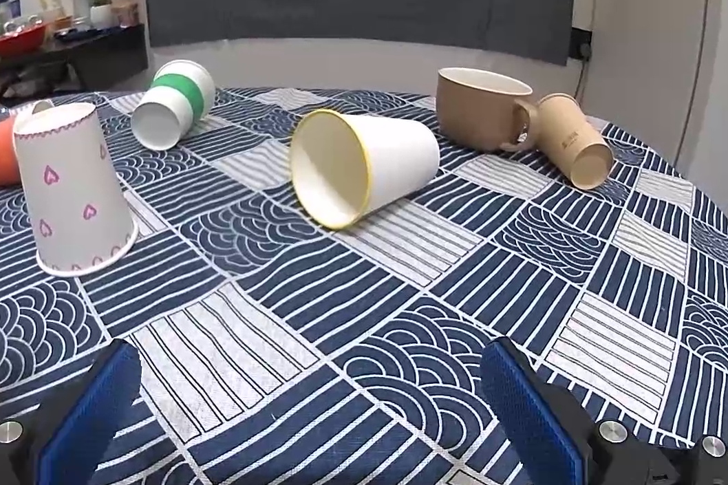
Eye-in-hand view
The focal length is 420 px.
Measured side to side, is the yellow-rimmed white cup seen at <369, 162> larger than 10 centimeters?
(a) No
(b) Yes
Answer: a
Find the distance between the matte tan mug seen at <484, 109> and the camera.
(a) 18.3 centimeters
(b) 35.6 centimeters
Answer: b
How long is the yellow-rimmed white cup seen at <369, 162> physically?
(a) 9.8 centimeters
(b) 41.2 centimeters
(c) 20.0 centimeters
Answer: a
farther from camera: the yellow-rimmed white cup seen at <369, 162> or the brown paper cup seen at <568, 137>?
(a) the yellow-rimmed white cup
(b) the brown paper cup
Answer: b
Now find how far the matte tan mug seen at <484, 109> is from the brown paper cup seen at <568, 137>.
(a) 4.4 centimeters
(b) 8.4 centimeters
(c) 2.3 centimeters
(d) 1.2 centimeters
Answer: b
